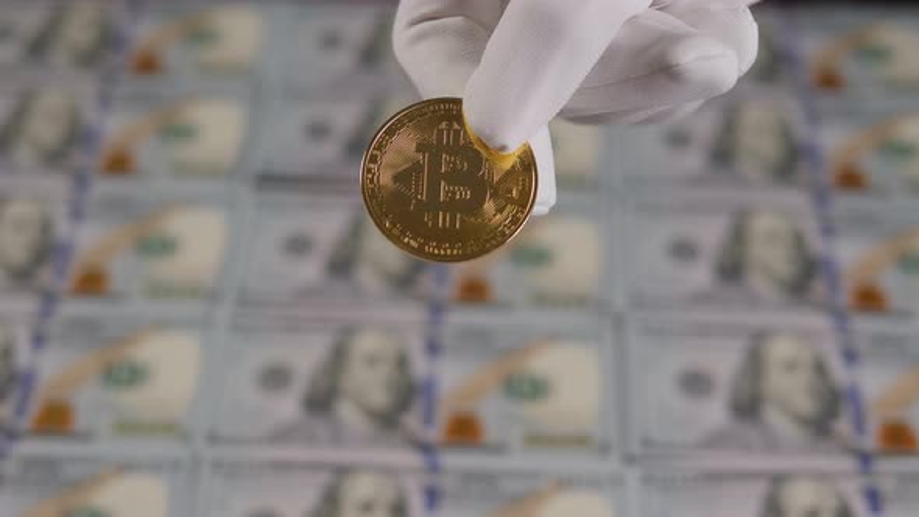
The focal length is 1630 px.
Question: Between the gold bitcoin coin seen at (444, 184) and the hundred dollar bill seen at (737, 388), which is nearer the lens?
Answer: gold bitcoin coin

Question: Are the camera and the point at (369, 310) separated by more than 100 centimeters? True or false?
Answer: false

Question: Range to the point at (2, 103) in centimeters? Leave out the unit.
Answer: 72.0

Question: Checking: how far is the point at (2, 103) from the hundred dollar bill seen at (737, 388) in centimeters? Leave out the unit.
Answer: 34.5

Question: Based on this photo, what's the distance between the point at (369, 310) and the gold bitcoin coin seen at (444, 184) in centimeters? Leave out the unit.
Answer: 26.6

